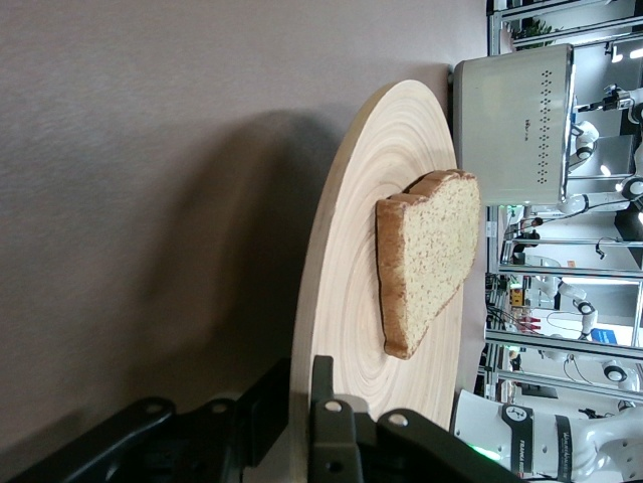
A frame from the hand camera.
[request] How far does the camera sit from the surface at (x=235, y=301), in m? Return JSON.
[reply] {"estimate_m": 0.186}
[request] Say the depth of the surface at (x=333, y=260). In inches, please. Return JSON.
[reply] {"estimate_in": 6.7}
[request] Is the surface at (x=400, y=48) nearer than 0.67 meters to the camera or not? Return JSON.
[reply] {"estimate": true}
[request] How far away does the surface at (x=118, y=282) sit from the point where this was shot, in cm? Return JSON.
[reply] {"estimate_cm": 13.3}
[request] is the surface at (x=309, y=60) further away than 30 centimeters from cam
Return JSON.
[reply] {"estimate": false}
